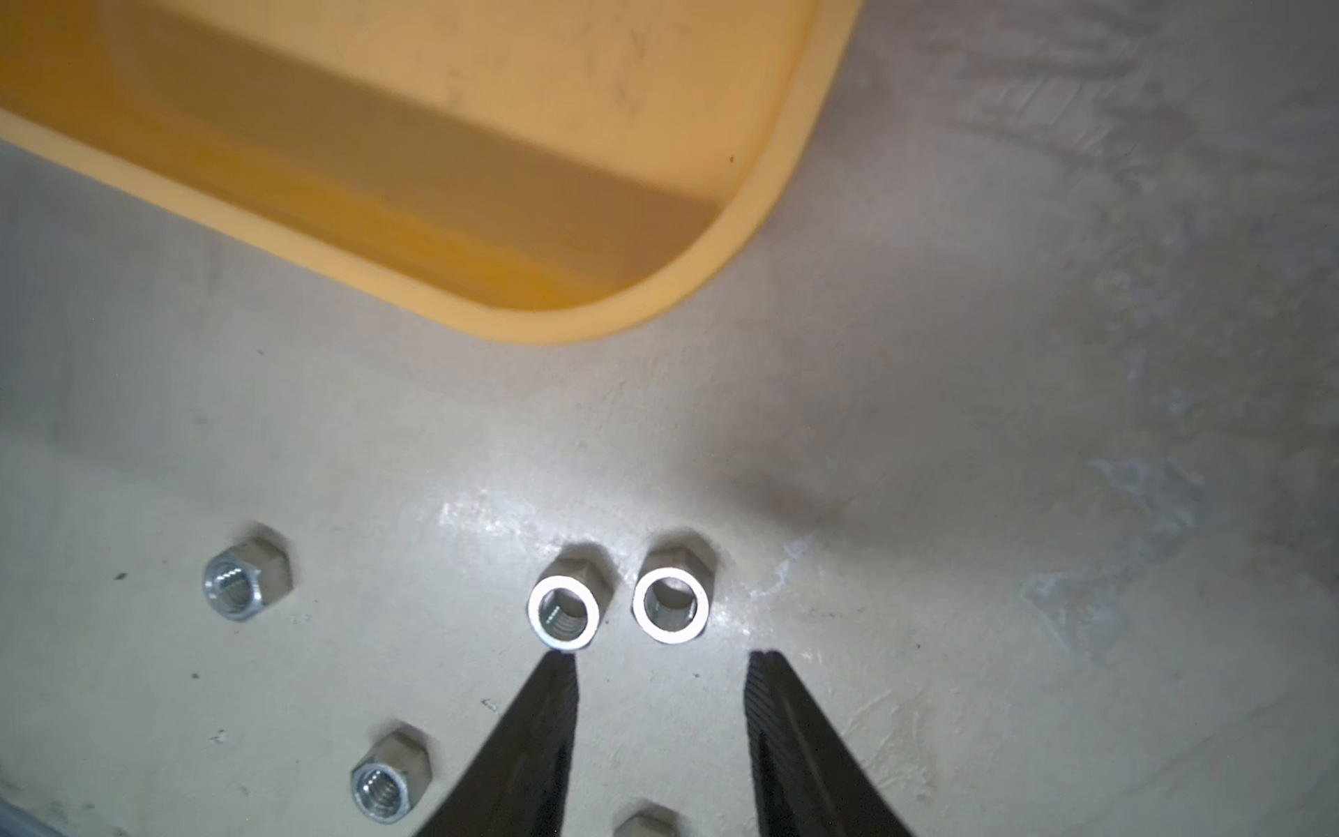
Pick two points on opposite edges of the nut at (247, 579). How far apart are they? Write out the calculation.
Physical span: about 2.4 cm
Opposite edges: (228, 549), (265, 607)
Span in the image = sqrt((265 - 228)^2 + (607 - 549)^2) = 69 px
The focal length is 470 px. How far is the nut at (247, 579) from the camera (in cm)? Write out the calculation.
Distance = focal length * physical span / span in the image = 470 * 2.4 / 69 = 16.3 cm
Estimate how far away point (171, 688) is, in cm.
19.6
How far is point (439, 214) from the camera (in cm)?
15.0
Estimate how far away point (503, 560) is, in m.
0.167
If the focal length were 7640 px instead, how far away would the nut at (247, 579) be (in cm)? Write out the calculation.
Distance = focal length * physical span / span in the image = 7640 * 2.4 / 69 = 265.7 cm
